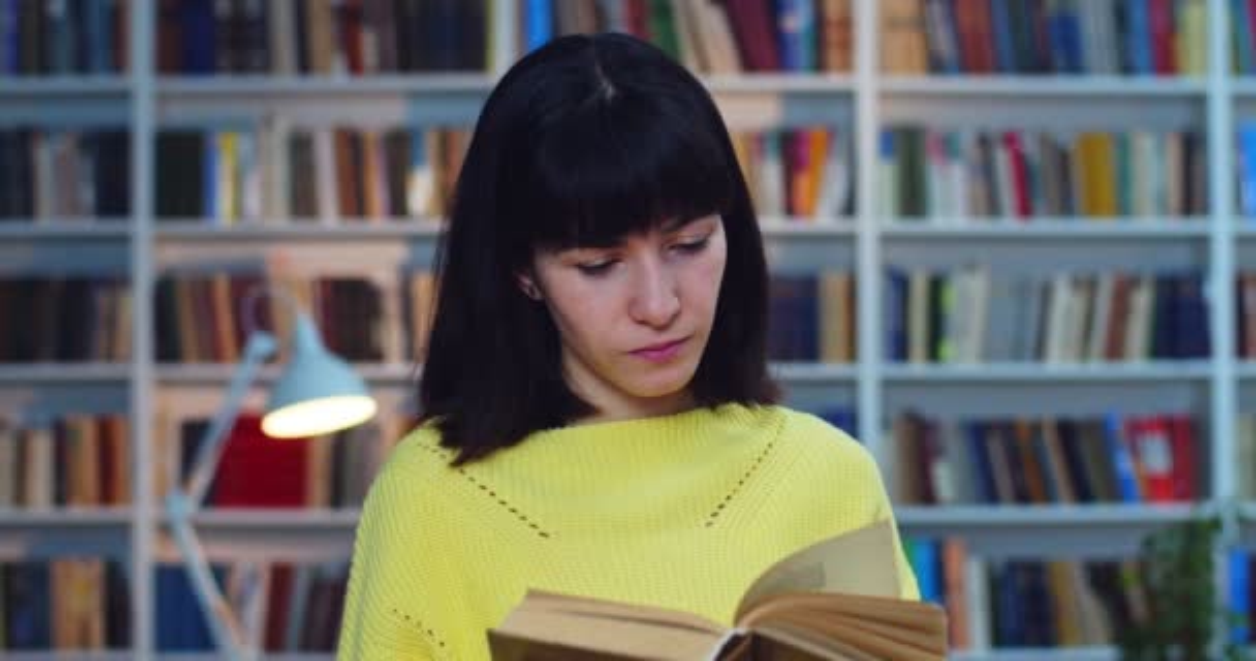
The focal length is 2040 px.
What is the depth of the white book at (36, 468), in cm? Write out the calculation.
Edge pixels: (38, 428), (38, 509)
Physical span ≈ 19.3 cm
Span in the image = 509 - 428 = 81 px
Distance from the camera = focal length × physical span / span in the image = 2040 × 19.3 / 81 = 486.1 cm
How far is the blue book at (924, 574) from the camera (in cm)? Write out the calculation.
Edge pixels: (923, 537), (931, 601)
Physical span ≈ 15.3 cm
Span in the image = √((931 - 923)² + (601 - 537)²) = 64 px
Distance from the camera = focal length × physical span / span in the image = 2040 × 15.3 / 64 = 487.7 cm
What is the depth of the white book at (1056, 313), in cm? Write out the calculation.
Edge pixels: (1063, 273), (1051, 362)
Physical span ≈ 21.6 cm
Span in the image = √((1063 - 1051)² + (362 - 273)²) = 90 px
Distance from the camera = focal length × physical span / span in the image = 2040 × 21.6 / 90 = 489.6 cm
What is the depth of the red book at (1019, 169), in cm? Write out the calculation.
Edge pixels: (1011, 131), (1026, 216)
Physical span ≈ 20.8 cm
Span in the image = √((1026 - 1011)² + (216 - 131)²) = 86 px
Distance from the camera = focal length × physical span / span in the image = 2040 × 20.8 / 86 = 493.4 cm
